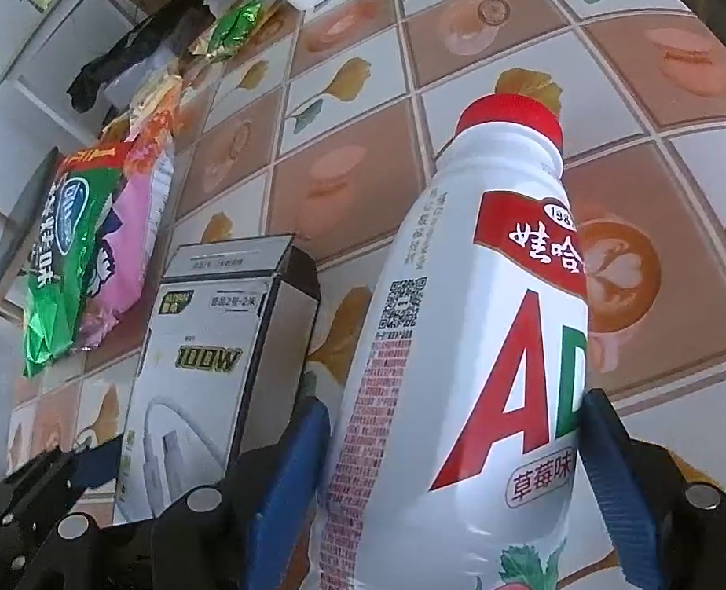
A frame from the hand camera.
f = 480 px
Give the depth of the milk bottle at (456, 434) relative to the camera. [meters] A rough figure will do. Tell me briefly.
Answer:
Close to 0.09 meters.
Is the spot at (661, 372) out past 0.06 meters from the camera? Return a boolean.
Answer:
True
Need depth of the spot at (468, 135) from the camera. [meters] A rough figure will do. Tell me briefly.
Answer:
About 0.14 meters.
